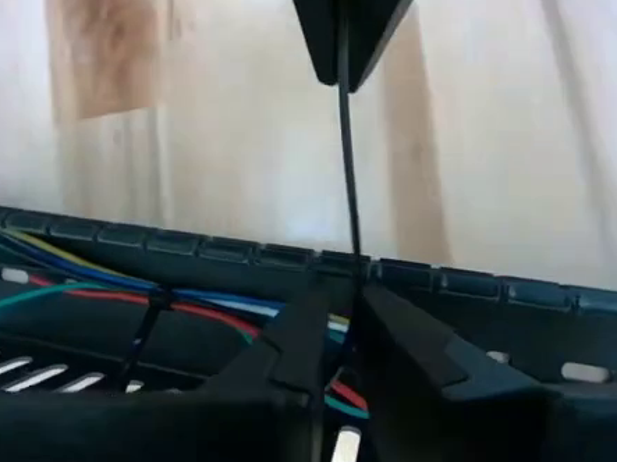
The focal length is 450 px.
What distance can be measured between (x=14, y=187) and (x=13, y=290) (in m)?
0.039

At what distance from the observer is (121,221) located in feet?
0.530

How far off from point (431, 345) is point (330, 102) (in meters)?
0.100

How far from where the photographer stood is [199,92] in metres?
0.158

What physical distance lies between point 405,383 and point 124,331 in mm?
119

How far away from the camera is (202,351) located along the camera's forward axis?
15.1 cm

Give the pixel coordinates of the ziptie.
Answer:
(353, 208)

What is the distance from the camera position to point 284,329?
77 millimetres

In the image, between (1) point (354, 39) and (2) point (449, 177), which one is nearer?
(1) point (354, 39)

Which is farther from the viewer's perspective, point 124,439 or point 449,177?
point 449,177

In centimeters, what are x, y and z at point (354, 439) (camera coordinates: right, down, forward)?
(1.4, 6.2, 13.6)

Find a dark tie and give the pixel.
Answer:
[159,298]

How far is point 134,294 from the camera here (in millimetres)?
151

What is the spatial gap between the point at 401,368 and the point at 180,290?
0.323 feet

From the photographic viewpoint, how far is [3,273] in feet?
0.554

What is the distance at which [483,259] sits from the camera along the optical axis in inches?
5.49

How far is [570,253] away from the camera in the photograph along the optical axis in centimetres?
13.4

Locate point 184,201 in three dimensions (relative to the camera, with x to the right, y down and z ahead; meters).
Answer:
(-0.043, -0.010, 0.158)
